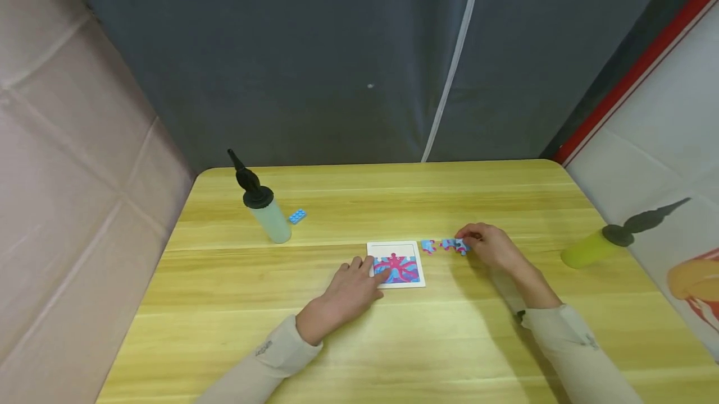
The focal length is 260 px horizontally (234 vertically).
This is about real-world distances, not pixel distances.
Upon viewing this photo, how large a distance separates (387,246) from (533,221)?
348 millimetres

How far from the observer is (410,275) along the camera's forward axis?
0.522 metres

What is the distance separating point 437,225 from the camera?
59.1cm

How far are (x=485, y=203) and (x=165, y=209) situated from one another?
0.734 meters

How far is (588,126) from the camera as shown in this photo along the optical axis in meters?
0.671

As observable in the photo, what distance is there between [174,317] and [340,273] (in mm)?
319

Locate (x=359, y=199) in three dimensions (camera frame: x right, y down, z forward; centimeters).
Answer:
(-0.2, -0.4, 63.1)

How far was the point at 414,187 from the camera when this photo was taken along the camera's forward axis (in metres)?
0.654

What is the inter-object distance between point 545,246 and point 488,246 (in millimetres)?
201

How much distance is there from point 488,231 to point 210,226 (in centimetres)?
58.2

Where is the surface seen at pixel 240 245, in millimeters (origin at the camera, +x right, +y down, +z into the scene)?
(-264, 108, 575)

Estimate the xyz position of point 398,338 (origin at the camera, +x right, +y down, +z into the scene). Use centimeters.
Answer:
(6.6, 26.3, 45.2)

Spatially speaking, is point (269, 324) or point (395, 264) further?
point (395, 264)

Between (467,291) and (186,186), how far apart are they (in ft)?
2.349

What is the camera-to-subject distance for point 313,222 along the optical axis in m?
0.600

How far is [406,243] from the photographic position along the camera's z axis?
567 mm

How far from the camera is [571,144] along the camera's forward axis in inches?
28.46

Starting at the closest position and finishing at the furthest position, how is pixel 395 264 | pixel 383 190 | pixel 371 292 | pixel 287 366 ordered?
pixel 287 366
pixel 371 292
pixel 395 264
pixel 383 190

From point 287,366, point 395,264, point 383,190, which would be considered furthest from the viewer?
point 383,190

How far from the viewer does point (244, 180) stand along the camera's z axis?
1.304ft

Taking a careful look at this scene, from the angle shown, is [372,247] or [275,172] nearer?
[372,247]

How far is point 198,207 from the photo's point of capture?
61.5cm

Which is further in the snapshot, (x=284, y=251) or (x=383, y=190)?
(x=383, y=190)
